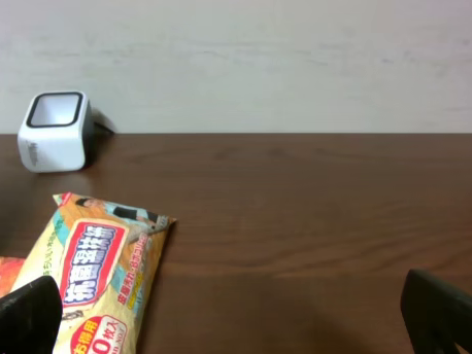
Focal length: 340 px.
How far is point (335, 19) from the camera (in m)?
0.517
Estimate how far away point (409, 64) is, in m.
0.553
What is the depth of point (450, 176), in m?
0.468
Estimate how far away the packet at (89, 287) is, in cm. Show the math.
Real size ≈ 10.5 cm
Endpoints: (23, 268), (145, 303)
Size in the image = √((145 − 23)² + (303 − 268)²) = 127 px
Depth = focal length × real size / size in the image = 340 × 10.5 / 127 = 28.1 cm
